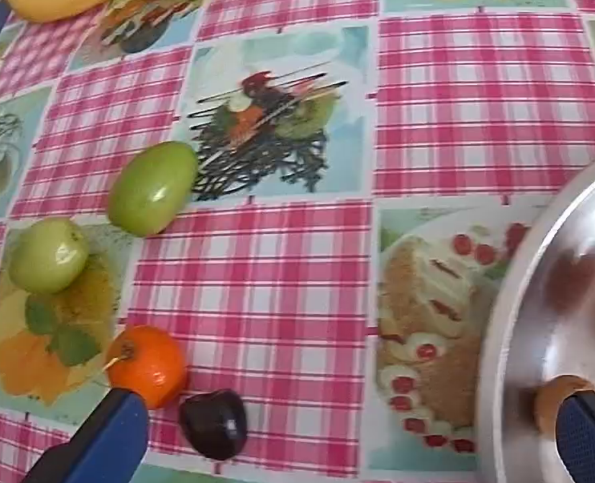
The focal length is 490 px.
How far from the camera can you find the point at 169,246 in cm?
25.2

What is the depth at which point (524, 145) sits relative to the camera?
217 millimetres

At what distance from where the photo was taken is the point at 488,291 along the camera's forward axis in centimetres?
19.5

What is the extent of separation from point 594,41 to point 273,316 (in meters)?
0.233

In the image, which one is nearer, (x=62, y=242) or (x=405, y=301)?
(x=405, y=301)

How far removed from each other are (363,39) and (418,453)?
224mm

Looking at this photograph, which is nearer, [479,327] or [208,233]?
[479,327]

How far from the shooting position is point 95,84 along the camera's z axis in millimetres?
329

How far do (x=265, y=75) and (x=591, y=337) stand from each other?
0.736 feet

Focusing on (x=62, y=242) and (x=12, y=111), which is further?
(x=12, y=111)

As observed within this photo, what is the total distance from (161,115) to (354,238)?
0.154 meters

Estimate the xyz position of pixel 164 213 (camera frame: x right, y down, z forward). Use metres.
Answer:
(-0.066, -0.014, 0.239)

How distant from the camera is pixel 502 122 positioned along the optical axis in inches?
8.89

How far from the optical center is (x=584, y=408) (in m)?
0.090

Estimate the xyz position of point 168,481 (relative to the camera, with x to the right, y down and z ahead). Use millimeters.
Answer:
(-61, 108, 200)

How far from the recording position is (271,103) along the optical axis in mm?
272

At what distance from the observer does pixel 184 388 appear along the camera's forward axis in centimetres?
21.6
